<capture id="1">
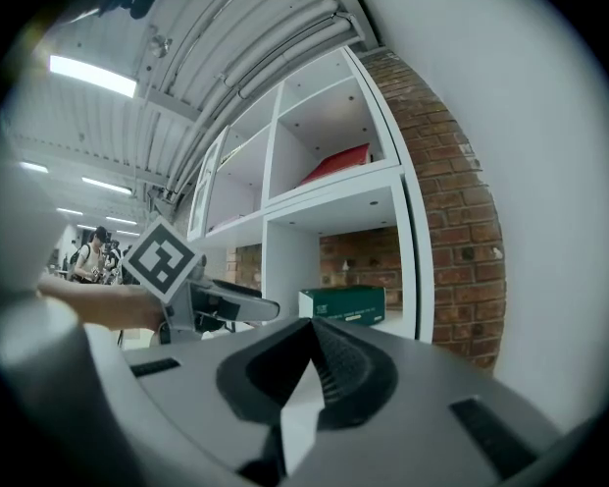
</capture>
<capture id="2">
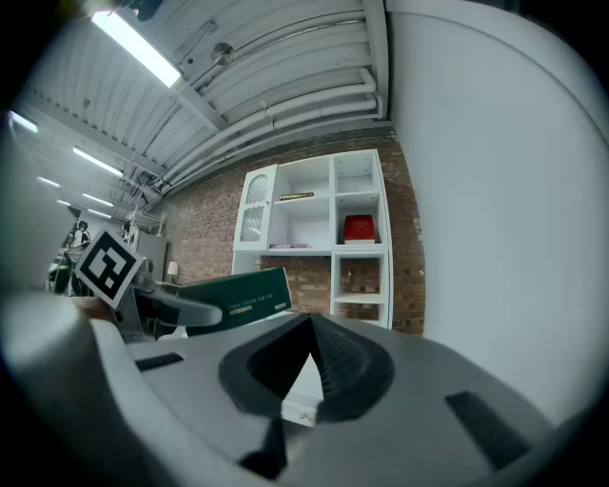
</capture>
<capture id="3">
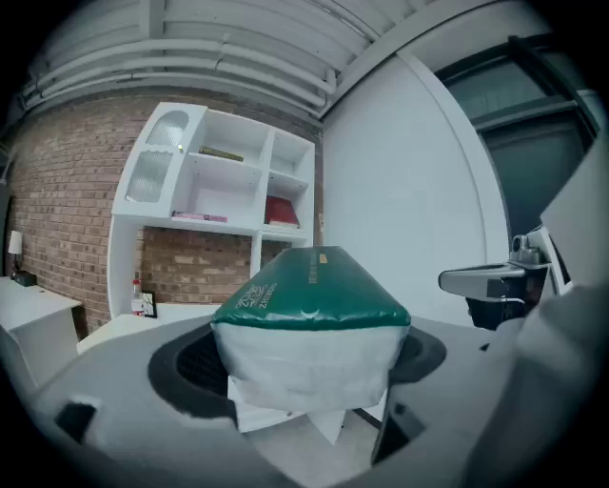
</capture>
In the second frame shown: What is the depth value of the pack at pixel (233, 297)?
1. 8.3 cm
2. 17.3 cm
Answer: 2. 17.3 cm
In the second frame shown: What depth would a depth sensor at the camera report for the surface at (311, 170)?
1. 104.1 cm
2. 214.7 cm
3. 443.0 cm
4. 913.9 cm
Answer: 1. 104.1 cm
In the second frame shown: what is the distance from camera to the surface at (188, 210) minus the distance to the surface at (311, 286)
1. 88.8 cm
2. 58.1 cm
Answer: 1. 88.8 cm
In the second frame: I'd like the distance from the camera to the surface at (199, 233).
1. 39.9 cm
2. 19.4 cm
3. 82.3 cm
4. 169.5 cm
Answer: 4. 169.5 cm
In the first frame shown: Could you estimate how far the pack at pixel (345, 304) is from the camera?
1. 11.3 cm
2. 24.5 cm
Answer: 2. 24.5 cm
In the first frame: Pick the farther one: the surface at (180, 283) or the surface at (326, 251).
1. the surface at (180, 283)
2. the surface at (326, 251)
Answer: 2. the surface at (326, 251)
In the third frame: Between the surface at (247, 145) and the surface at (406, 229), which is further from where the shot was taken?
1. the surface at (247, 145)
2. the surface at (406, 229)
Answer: 1. the surface at (247, 145)
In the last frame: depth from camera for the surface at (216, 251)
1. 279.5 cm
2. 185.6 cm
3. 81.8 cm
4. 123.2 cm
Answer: 3. 81.8 cm
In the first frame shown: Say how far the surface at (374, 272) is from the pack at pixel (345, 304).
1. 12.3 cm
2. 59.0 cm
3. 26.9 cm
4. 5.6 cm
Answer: 3. 26.9 cm
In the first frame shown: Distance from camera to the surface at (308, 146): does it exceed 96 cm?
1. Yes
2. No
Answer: 2. No
